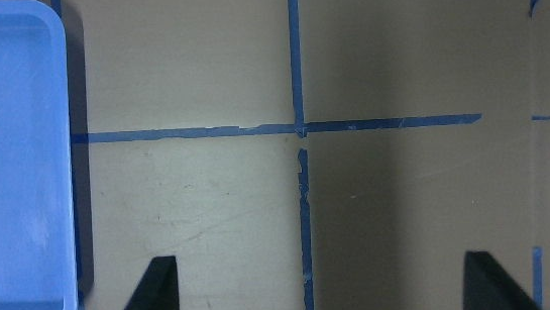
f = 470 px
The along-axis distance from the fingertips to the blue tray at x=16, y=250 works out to 31 cm.
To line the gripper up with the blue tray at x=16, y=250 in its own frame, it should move 29 cm left and 14 cm down.
